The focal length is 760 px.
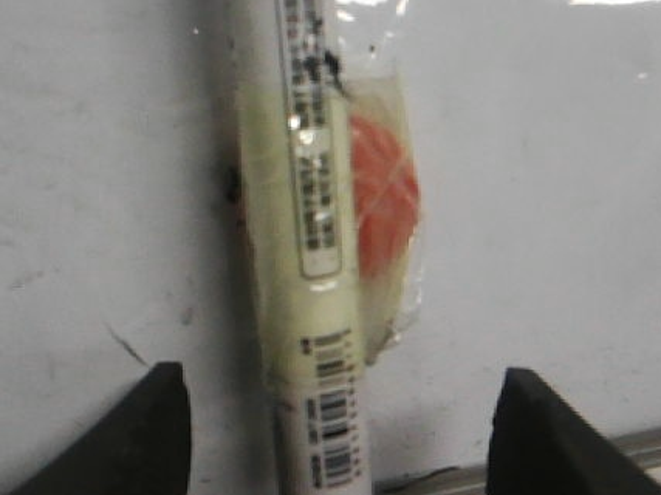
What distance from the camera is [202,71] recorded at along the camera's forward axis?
12.3 centimetres

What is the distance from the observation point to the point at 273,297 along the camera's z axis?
121 millimetres

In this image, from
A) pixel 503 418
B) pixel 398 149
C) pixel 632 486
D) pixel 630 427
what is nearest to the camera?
pixel 632 486

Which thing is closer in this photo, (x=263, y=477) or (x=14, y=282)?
(x=14, y=282)

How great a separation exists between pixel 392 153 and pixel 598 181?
4.4 cm

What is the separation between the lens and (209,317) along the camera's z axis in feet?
0.44

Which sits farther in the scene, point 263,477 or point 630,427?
point 630,427

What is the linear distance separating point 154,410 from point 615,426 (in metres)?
0.11

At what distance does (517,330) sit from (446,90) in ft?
0.17

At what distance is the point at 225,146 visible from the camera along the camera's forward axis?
12.8 cm

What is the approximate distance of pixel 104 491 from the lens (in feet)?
0.26

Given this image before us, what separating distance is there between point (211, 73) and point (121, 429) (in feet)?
0.19

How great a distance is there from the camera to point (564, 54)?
0.452 feet

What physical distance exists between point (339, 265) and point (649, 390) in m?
0.09

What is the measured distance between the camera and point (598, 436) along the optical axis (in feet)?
0.30

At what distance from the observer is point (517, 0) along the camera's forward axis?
0.434ft

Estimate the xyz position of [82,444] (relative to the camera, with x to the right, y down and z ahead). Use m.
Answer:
(-0.028, 0.022, 0.088)

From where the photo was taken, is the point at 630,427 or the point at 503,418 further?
the point at 630,427

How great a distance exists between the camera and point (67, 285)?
126 millimetres

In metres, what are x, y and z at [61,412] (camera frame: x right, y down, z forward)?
(-0.045, 0.027, 0.132)

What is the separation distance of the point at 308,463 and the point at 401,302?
34mm

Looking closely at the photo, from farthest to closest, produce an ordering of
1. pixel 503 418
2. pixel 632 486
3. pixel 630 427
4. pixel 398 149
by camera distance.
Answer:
pixel 630 427
pixel 398 149
pixel 503 418
pixel 632 486

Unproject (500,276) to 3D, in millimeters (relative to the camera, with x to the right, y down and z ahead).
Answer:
(33, 6, 148)
